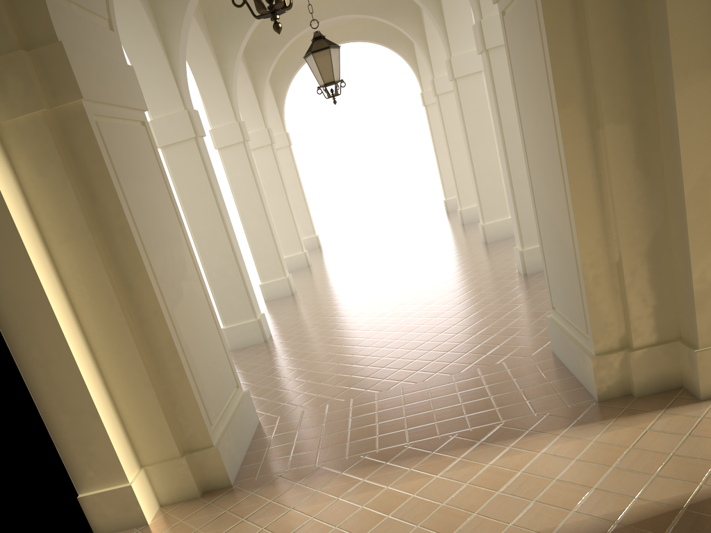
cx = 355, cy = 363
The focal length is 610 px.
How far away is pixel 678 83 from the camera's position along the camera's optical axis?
4.30 meters

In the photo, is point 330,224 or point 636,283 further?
point 330,224

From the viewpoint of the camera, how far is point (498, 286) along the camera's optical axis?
1009cm

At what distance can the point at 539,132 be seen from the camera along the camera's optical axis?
5.42 m

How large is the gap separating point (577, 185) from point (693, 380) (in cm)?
189

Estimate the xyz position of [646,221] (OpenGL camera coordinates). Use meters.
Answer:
(2.35, 1.14, -4.91)

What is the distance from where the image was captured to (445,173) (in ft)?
68.3

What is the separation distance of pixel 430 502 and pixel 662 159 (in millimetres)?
3231

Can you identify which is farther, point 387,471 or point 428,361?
point 428,361

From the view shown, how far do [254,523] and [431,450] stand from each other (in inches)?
65.9

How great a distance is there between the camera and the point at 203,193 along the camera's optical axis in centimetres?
1008

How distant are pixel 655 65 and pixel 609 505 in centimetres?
323

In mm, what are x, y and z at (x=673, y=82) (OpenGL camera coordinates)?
(2252, 1986, -4302)

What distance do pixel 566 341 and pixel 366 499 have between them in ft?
8.80

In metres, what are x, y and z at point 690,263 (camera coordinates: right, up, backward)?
(2.60, 0.78, -4.72)

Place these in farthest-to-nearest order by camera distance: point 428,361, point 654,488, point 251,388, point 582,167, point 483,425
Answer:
point 251,388, point 428,361, point 483,425, point 582,167, point 654,488

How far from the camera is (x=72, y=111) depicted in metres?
4.85

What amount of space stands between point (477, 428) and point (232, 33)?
11015 millimetres

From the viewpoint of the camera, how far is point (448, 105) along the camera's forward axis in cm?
1659

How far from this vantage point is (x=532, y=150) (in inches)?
227

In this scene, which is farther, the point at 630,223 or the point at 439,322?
the point at 439,322

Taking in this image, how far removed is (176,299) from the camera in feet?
18.9

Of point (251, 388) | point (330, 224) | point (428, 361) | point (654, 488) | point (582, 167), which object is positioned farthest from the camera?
point (330, 224)
